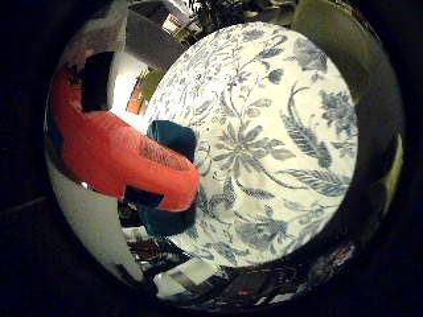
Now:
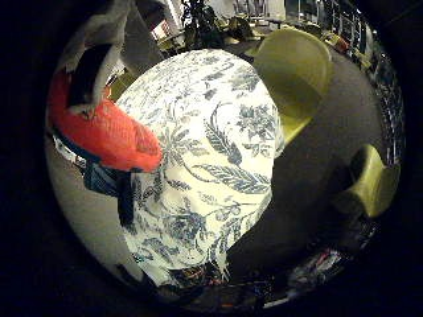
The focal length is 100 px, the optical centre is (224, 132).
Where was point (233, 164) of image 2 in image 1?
[323, 167]
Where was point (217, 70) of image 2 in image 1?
[270, 45]
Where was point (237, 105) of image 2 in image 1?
[316, 90]
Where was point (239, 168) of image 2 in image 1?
[330, 171]
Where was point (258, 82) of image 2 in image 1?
[327, 60]
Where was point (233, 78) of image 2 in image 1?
[296, 54]
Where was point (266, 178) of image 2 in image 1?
[348, 179]
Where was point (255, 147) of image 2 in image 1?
[343, 146]
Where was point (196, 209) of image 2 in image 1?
[278, 216]
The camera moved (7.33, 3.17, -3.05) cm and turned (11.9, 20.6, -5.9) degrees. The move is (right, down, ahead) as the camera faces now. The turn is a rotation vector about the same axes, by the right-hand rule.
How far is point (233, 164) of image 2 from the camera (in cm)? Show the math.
Same point in image 1: (323, 167)
Lens distortion: too large to triangulate
Depth by eye ≈ 14.9 cm
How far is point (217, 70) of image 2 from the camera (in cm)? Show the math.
Same point in image 1: (270, 45)
Lens distortion: too large to triangulate
Depth by eye ≈ 27.2 cm
